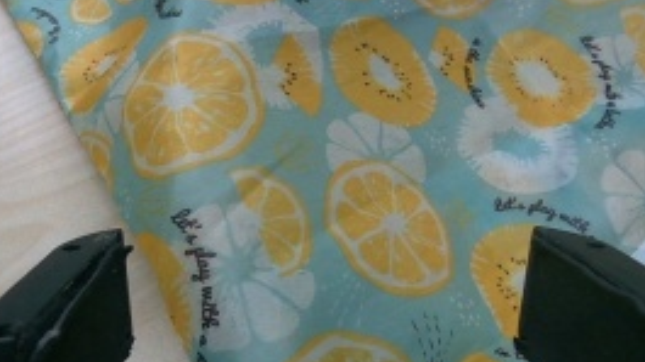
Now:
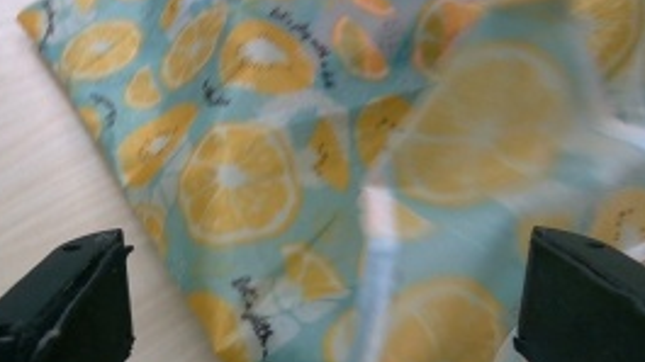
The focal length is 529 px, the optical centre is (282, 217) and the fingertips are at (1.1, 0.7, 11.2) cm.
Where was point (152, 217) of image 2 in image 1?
[98, 146]
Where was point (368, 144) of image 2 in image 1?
[345, 69]
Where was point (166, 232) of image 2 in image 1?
[113, 163]
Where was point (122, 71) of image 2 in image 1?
out of view
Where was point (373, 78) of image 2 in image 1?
out of view
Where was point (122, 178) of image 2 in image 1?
[66, 103]
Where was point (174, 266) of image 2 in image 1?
[121, 202]
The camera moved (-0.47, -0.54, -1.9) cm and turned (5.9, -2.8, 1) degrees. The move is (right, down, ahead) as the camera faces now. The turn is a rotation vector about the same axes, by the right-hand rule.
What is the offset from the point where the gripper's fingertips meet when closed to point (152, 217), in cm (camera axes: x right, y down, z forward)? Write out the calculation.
Match in image 1: (98, 146)
Lens distortion: small
Corrected for the turn = (98, 146) rotated by (-5.9, 2.8, -1) degrees = (127, 204)
Parallax in x = 127 − 152 = -25 px
Pixels from centre = 127 − 282 = -155 px
Depth = (focal length × move right − pixels from centre × move ahead) ÷ parallax = (529 × (-0.47) − (-155) × (-1.9)) ÷ (-25) = (-248.63 − 294.5) ÷ (-25) = -543.13 ÷ (-25) = 21.7 cm
Right of the camera = (x − centre x) × depth ÷ focal length = (152 − 282) × 21.7 ÷ 529 = -5.3 cm
Down from the camera = (y − centre y) × depth ÷ focal length = (217 − 217) × 21.7 ÷ 529 = 0.0 cm
Offset = (right, down, depth) − fingertips = (-5.3, 0.0, 21.7) − (1.1, 0.7, 11.2) = (-6.4, -0.7, 10.5) cm
Would closing now pinch that exact spot? no
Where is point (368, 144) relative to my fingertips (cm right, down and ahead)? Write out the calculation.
Match in image 1: (345, 69)
Lens distortion: small
Corrected for the turn = (345, 69) rotated by (-5.9, 2.8, -1) degrees = (368, 124)
Parallax in y = 124 − 144 = -20 px
Pixels from centre = 124 − 217 = -93 px
Depth = (focal length × move down − pixels from centre × move ahead) ÷ parallax = (529 × (-0.54) − (-93) × (-1.9)) ÷ (-20) = (-285.66 − 176.7) ÷ (-20) = -462.36 ÷ (-20) = 23.1 cm
Right of the camera = (x − centre x) × depth ÷ focal length = (368 − 282) × 23.1 ÷ 529 = 3.8 cm
Down from the camera = (y − centre y) × depth ÷ focal length = (144 − 217) × 23.1 ÷ 529 = -3.2 cm
Offset = (right, down, depth) − fingertips = (3.8, -3.2, 23.1) − (1.1, 0.7, 11.2) = (2.7, -3.9, 11.9) cm
Would closing now pinch that exact spot? no
